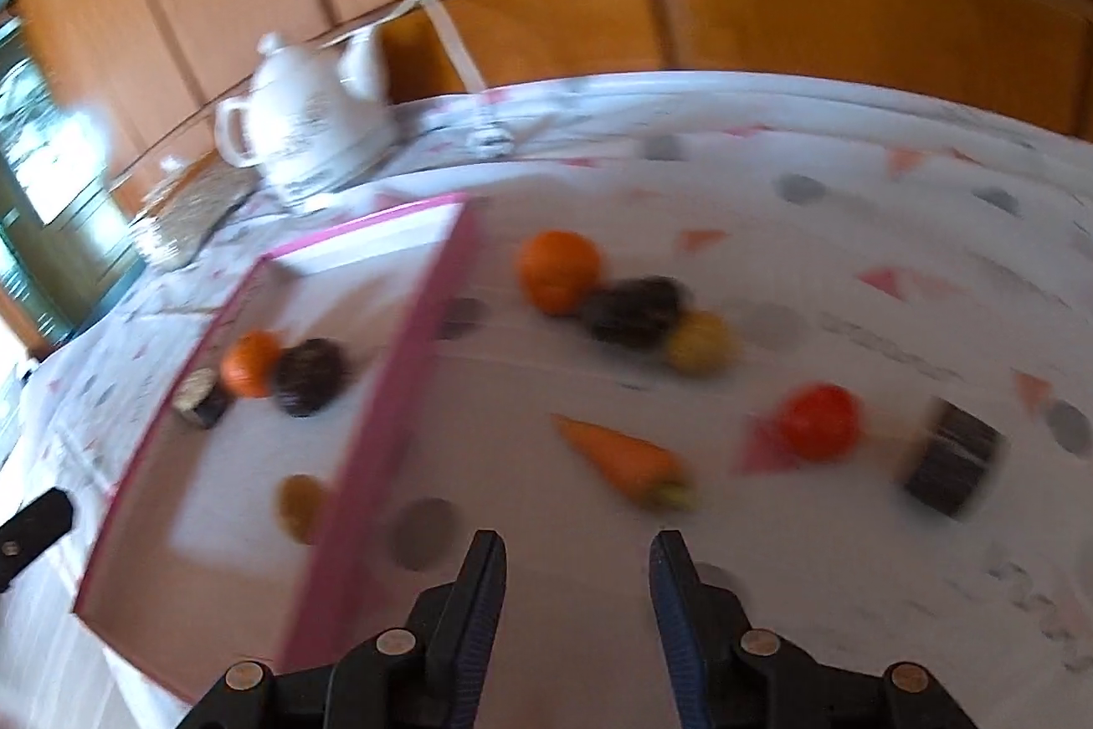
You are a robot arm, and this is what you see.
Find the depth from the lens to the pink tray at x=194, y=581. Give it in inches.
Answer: I'd say 7.6 inches.
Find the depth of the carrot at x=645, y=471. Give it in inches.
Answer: I'd say 6.5 inches.
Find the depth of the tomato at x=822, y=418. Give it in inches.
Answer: I'd say 6.4 inches.
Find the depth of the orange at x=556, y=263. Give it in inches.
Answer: I'd say 8.9 inches.
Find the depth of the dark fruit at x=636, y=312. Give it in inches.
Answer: I'd say 7.9 inches.
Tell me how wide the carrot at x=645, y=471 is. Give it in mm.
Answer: 17 millimetres or so.
